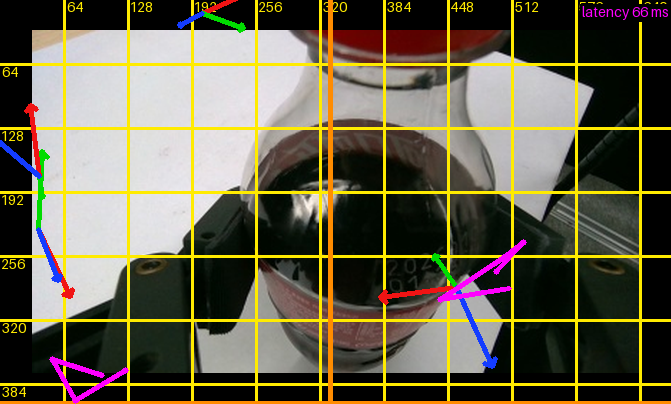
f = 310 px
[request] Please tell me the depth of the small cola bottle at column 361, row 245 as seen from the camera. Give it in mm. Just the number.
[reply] 67
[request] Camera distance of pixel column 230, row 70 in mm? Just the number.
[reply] 334
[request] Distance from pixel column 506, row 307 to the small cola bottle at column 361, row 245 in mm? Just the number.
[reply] 49
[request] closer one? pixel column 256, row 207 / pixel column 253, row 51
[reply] pixel column 256, row 207
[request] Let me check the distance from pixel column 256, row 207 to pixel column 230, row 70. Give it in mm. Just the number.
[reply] 307
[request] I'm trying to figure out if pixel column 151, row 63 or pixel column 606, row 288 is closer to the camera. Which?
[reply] pixel column 606, row 288
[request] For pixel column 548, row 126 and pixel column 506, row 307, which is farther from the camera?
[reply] pixel column 548, row 126
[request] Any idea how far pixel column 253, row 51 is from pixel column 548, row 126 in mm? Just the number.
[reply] 336
